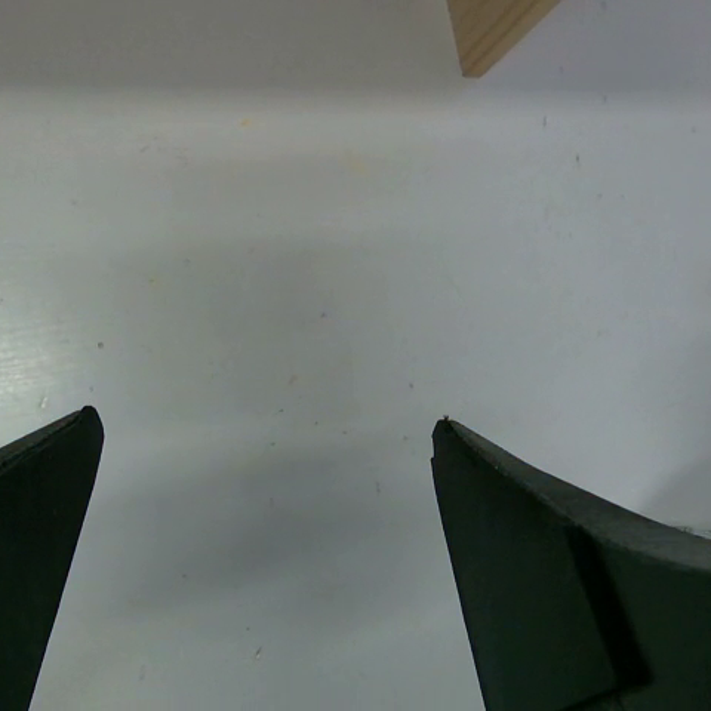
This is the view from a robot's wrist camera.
Project the fingertip-to-wooden board at 489,25 vector onto the approach axis: how long is it? The wooden board at 489,25: 30.4 centimeters.
Give the lateral move that would center the gripper on the wooden board at 489,25. That's 12.6 centimeters right.
